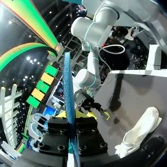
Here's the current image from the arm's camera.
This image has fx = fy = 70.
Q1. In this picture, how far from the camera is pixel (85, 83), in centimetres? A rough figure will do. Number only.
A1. 44

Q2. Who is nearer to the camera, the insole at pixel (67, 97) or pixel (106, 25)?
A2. insole at pixel (67, 97)

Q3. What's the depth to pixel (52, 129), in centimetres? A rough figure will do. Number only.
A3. 7

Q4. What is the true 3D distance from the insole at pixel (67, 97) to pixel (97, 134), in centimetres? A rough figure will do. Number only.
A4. 6

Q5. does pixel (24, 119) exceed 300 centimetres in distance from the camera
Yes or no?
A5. yes

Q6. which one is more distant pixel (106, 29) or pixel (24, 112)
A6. pixel (24, 112)

